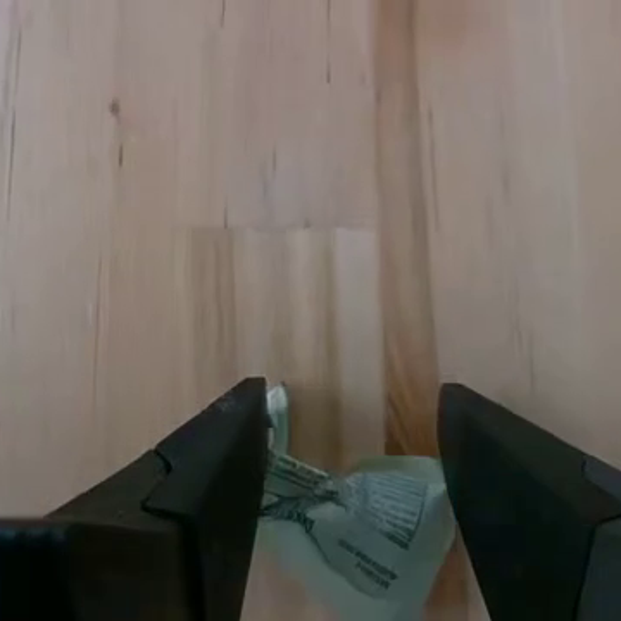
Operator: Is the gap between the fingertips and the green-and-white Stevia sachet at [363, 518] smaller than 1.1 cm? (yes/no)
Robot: no
